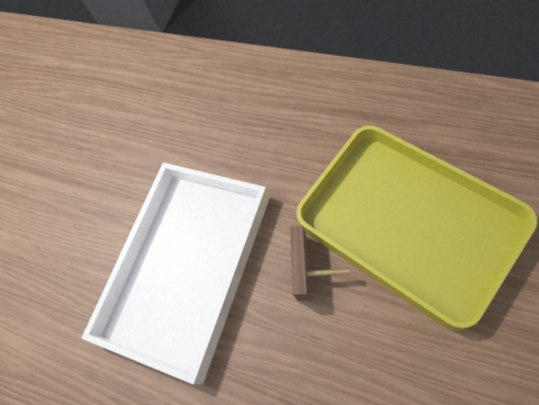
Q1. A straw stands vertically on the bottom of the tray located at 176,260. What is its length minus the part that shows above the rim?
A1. 3.6 cm.

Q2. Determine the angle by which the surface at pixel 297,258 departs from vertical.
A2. 90 deg.

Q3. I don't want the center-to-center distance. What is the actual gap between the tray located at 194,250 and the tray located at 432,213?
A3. 6.6 cm.

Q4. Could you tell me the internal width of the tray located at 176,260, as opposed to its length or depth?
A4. 19.4 cm.

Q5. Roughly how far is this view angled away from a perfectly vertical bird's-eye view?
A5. 25 deg.

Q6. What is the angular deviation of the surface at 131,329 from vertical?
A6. 90 deg.

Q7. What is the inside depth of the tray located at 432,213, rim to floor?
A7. 3.3 cm.

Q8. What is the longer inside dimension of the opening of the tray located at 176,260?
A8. 31.9 cm.

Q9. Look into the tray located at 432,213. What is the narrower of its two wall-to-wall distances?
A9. 21.4 cm.

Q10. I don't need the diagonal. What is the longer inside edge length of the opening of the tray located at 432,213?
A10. 30.9 cm.

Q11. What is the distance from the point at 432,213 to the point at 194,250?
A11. 42.1 cm.

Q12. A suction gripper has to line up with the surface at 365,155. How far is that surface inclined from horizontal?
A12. 0 deg.

